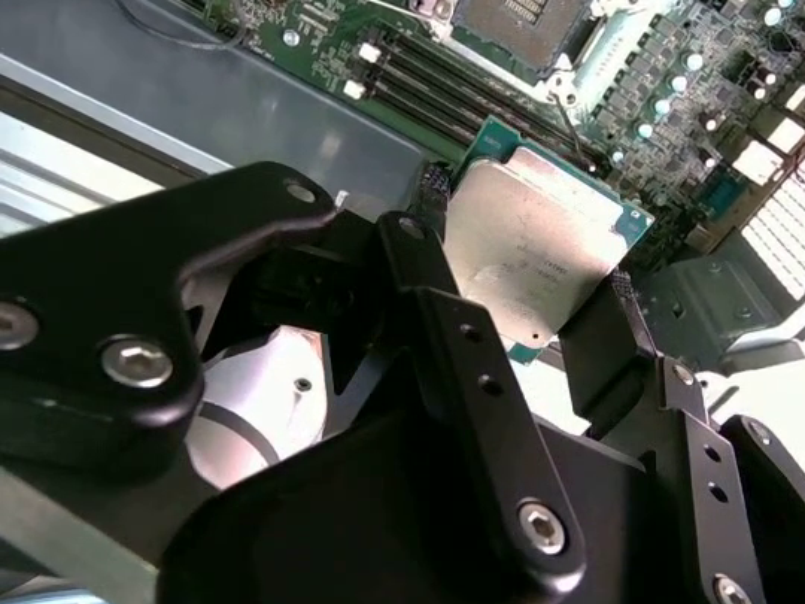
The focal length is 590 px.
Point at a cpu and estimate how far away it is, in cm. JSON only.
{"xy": [534, 251], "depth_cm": 15.6}
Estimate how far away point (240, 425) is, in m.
0.368
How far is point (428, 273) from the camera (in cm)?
10.6
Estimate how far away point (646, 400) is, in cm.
12.5
